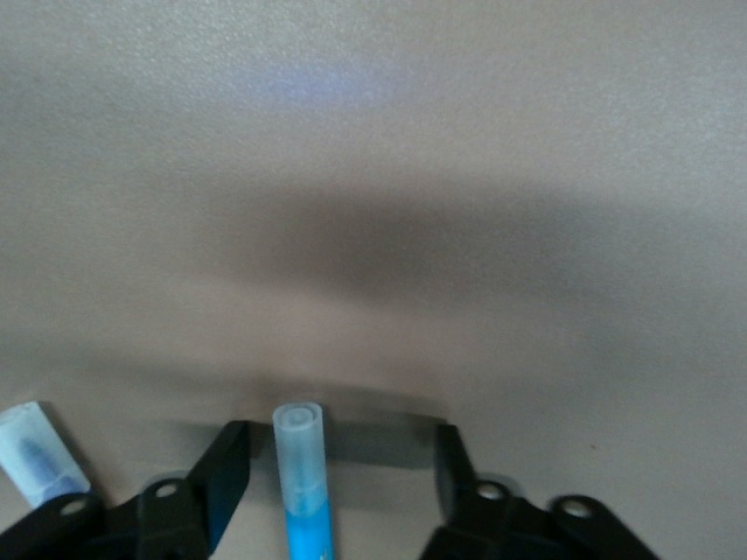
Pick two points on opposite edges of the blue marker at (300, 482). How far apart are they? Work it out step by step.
Actual size ≈ 1.5 cm
Opposite edges: (282, 484), (326, 480)
Size in pixels = √((326 - 282)² + (484 - 480)²) = 44 px
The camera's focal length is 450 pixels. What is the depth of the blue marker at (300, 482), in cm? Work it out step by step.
Distance = focal length × actual size / size in pixels = 450 × 1.5 / 44 = 15.3 cm
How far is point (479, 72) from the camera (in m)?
0.12
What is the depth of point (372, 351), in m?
0.14
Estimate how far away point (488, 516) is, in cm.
10.2
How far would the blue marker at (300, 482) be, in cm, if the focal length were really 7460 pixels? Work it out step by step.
Distance = focal length × actual size / size in pixels = 7460 × 1.5 / 44 = 254.3 cm
